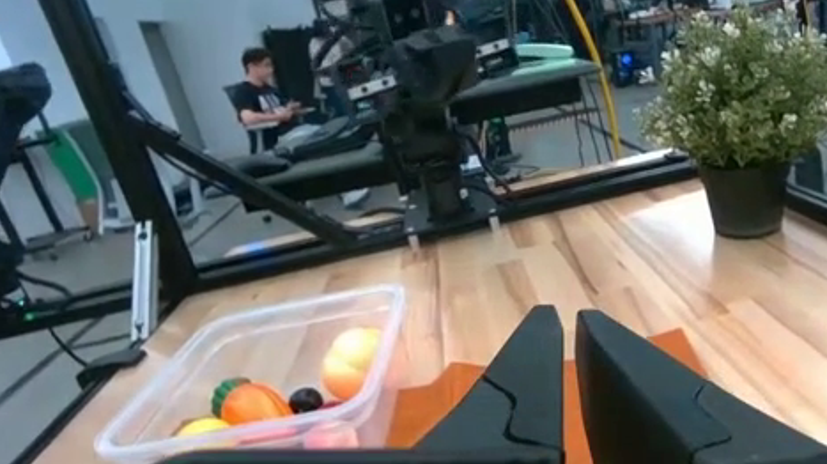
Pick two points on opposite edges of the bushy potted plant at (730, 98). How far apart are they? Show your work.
Real size ≈ 14.8 cm
Edges: (670, 51), (801, 154)
Apparent size = √((801 - 670)² + (154 - 51)²) = 167 px
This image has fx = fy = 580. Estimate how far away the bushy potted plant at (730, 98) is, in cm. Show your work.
Depth = focal length × real size / apparent size = 580 × 14.8 / 167 = 51.4 cm
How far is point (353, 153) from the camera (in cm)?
116.0
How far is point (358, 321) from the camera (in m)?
0.47
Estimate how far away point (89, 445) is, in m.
0.46
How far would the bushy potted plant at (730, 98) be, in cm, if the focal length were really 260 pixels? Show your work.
Depth = focal length × real size / apparent size = 260 × 14.8 / 167 = 23.0 cm
